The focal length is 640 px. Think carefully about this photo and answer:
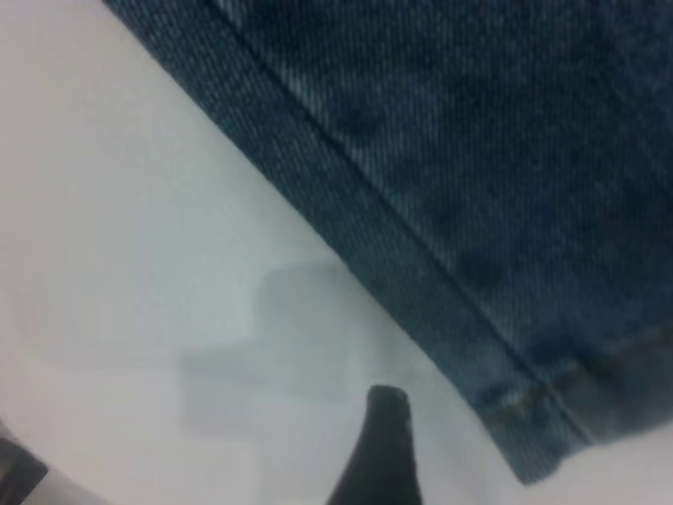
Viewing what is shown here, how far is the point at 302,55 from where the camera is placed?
0.367 feet

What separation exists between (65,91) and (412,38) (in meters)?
0.062

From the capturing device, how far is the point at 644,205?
122 millimetres

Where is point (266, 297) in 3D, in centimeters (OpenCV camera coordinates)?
(-1.3, 0.8, 13.3)

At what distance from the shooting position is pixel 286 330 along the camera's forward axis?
0.136 m

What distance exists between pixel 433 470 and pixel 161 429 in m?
0.064

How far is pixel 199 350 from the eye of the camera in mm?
137

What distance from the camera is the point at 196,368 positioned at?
5.46 inches

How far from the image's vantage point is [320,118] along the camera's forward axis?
11.5 centimetres

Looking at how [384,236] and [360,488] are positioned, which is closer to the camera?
[360,488]

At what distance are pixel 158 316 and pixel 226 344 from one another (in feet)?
0.051

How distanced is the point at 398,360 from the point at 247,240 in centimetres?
4.3

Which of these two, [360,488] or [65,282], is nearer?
[360,488]

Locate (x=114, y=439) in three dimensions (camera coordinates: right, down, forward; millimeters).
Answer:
(-49, 41, 145)

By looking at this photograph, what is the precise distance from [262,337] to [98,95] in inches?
2.26

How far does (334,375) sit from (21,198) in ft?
0.239

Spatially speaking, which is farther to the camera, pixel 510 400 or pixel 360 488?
pixel 510 400

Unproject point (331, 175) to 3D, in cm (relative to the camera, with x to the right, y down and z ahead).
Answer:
(0.0, -1.6, 12.0)

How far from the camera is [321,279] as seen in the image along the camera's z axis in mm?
132

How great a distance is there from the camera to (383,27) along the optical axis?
11.1 cm

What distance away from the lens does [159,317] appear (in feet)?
0.438
